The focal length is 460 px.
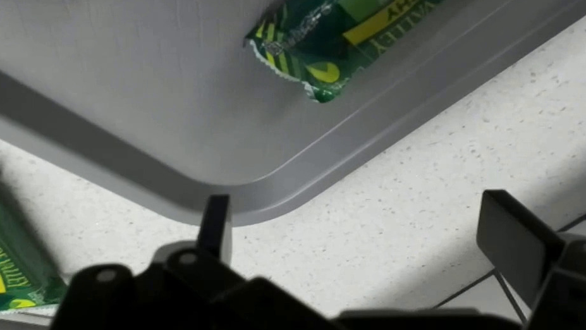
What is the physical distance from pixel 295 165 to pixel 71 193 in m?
0.12

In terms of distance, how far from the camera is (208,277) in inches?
4.09

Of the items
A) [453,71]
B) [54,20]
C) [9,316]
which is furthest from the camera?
[9,316]

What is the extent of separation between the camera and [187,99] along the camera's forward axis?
8.40 inches

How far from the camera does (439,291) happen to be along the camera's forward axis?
0.41 metres

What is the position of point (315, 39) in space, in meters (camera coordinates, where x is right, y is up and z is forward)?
(0.009, 0.048, 0.175)

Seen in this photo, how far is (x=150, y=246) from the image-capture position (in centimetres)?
29.1

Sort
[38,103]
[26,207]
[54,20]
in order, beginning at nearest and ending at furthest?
[54,20] < [38,103] < [26,207]

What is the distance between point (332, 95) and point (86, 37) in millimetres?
106

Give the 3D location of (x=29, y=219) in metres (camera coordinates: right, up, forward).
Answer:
(-0.148, -0.030, 0.252)

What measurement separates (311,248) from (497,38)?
0.600 ft

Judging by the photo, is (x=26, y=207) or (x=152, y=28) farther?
(x=26, y=207)

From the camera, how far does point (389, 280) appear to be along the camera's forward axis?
1.259ft

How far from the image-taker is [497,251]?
15.0cm

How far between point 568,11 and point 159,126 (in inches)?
7.46

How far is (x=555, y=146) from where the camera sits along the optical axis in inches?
11.78

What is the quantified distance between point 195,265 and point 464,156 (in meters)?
0.22

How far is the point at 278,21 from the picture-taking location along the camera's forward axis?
7.13 inches

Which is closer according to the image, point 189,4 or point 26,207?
point 189,4

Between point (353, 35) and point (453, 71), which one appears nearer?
point (353, 35)

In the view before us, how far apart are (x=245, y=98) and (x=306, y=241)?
0.14 m

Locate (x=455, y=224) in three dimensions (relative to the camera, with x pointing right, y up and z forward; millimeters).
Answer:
(117, -43, 342)

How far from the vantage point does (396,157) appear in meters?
0.28
